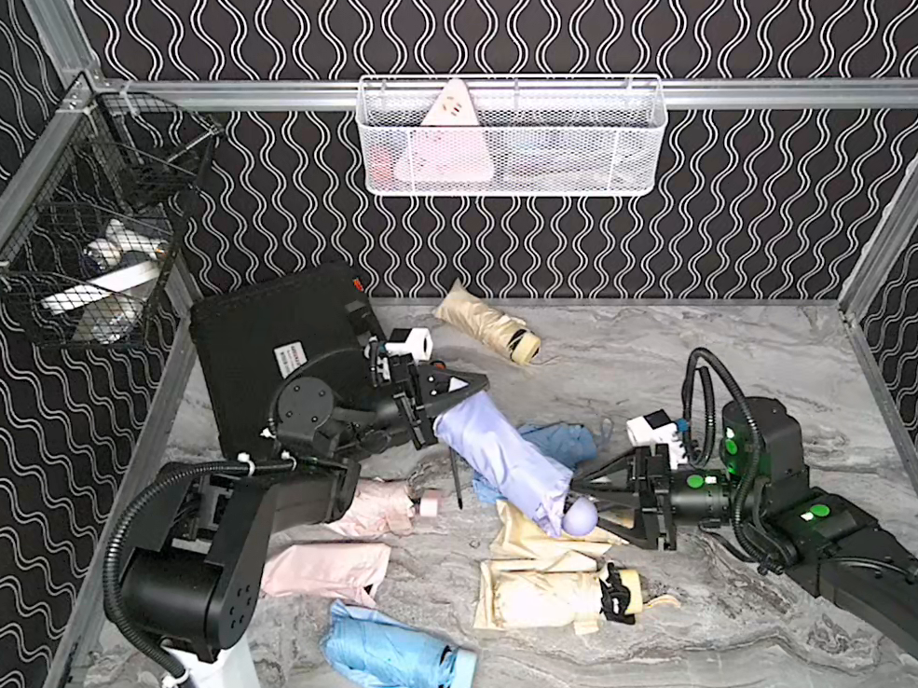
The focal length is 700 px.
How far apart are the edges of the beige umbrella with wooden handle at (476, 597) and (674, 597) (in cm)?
25.1
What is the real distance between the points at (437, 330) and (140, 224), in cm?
47.6
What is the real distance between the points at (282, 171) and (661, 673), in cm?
89.4
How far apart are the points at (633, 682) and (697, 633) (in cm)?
10.5
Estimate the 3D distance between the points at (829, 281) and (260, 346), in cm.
98.4
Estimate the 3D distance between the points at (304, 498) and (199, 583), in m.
0.172
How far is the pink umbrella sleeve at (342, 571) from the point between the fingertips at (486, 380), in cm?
31.2
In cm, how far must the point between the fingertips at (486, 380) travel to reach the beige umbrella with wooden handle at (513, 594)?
27.4
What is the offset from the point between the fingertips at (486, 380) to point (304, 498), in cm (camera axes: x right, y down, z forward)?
-17.3, 11.1, -12.6
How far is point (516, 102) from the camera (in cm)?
94.3
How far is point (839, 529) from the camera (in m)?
0.591
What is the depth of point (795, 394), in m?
1.104
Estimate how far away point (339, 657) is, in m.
0.822
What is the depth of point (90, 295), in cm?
73.8
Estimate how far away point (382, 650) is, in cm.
80.9
